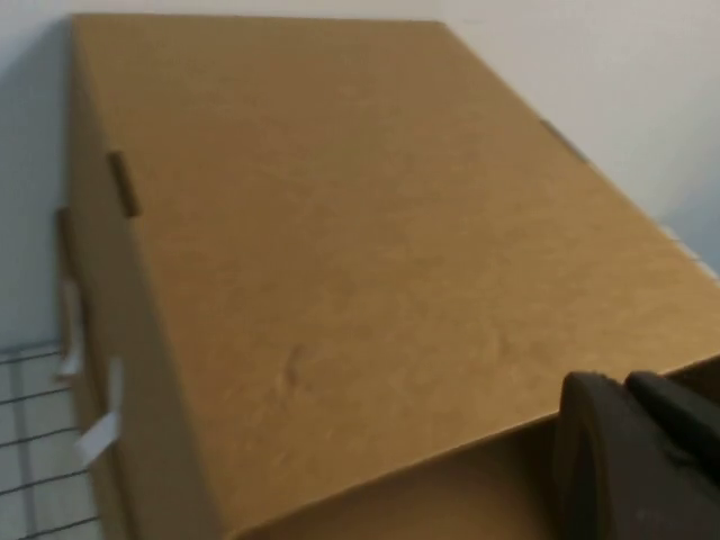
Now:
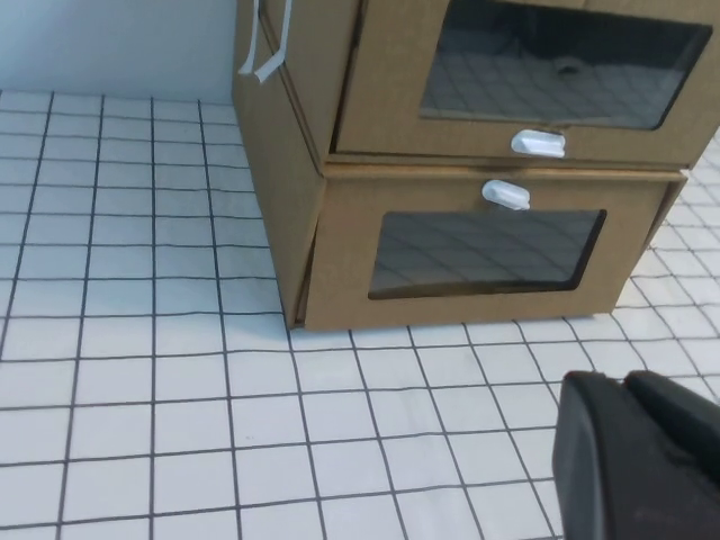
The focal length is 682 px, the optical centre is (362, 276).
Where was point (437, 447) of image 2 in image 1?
out of view
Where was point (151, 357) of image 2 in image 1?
out of view
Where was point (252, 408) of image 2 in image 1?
out of view
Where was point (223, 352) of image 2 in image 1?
out of view
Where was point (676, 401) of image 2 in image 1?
on the gripper
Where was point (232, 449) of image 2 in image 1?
out of view
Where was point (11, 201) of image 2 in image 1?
out of view
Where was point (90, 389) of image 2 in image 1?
out of view
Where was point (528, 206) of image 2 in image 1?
out of view
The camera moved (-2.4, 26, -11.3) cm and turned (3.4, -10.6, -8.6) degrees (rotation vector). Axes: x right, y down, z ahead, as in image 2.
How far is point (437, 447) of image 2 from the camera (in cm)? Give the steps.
In image 1: out of view, so can't triangulate
Estimated depth ≈ 45.4 cm
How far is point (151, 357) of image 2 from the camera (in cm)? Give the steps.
In image 1: out of view, so can't triangulate
Estimated depth ≈ 46.6 cm
